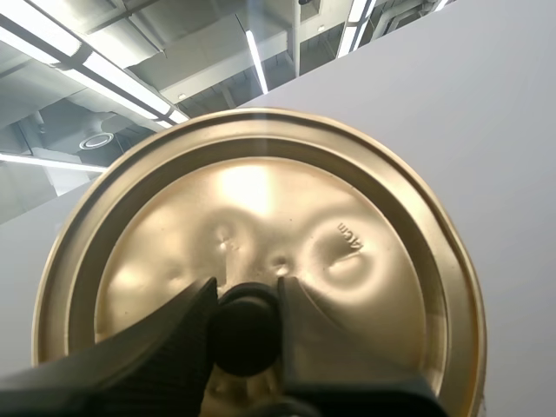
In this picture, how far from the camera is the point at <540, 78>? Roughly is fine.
21 centimeters.

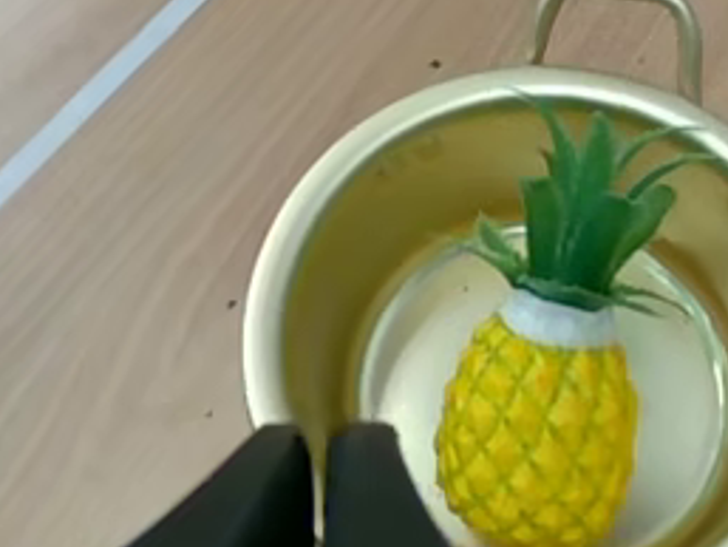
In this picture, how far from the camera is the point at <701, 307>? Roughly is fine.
36 centimeters.

